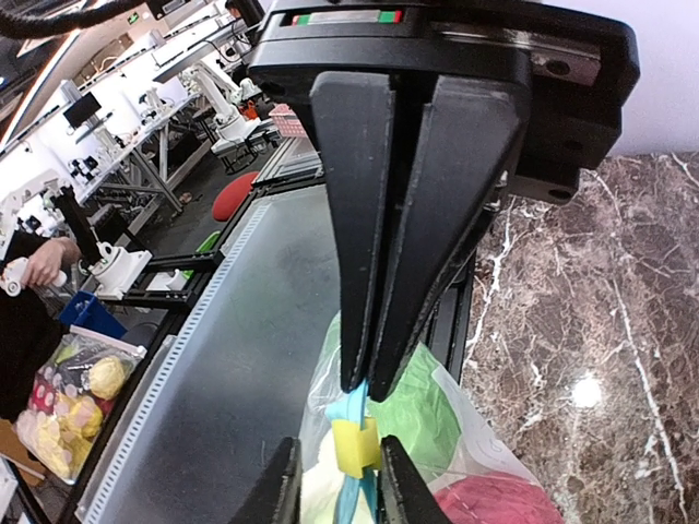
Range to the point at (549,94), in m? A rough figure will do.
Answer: 0.08 meters
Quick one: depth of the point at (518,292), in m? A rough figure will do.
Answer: 0.41 meters
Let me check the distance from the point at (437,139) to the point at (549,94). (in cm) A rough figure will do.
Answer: 4 centimeters
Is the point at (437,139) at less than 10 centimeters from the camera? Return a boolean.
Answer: True
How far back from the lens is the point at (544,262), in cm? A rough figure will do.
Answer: 42 centimeters
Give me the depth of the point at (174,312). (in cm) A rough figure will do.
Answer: 70 centimeters
